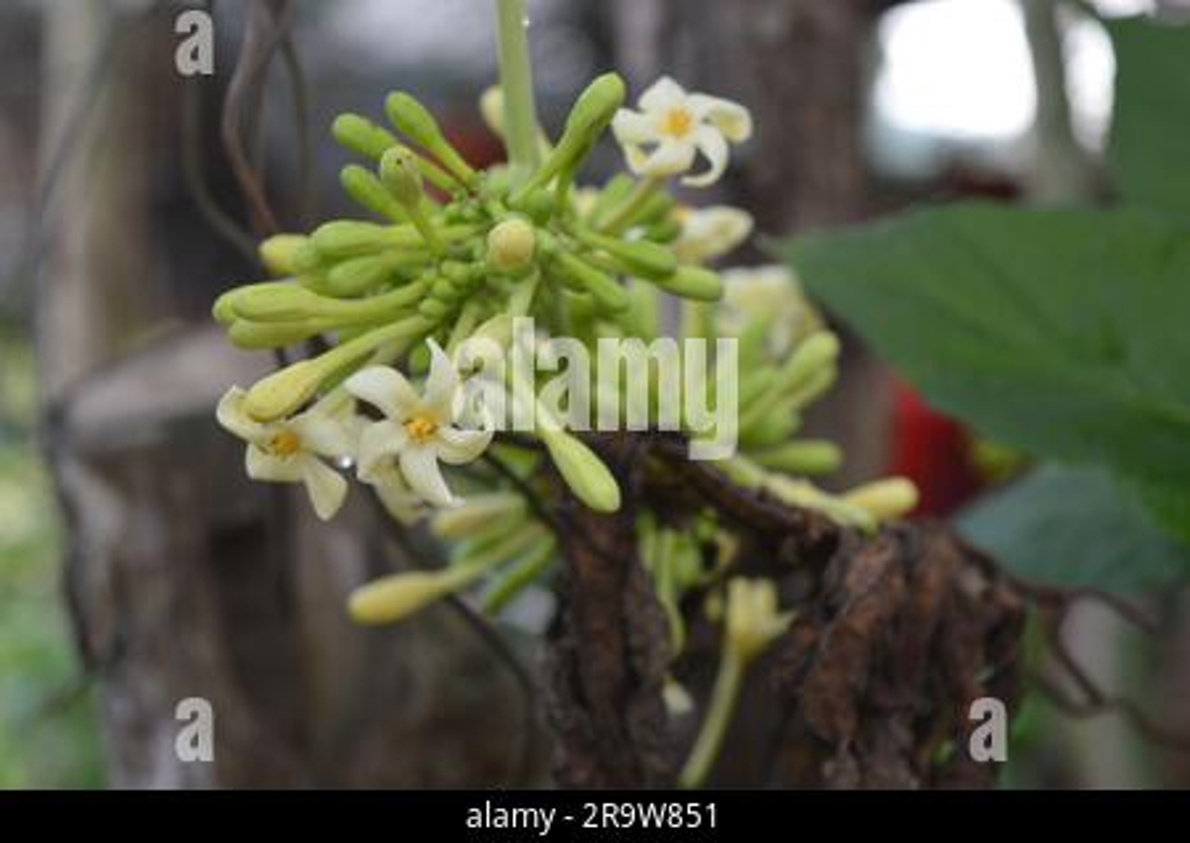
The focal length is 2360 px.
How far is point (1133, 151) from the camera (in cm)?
65.3
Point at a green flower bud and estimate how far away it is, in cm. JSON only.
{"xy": [360, 239], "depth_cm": 47.9}
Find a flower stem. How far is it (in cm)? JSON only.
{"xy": [715, 720], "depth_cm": 57.7}
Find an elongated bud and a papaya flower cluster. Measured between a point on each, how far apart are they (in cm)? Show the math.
Elongated bud: at (580, 130), depth ≈ 47.9 cm
Papaya flower cluster: at (569, 286), depth ≈ 49.1 cm
Gap across the image ≈ 3.1 cm
Depth gap = 49.1 − 47.9 = 1.2 cm
Distance = √(gap across the image² + depth gap²) = √(3.1² + 1.2²) = 3.3 cm
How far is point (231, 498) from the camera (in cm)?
75.5
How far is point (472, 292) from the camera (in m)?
0.48
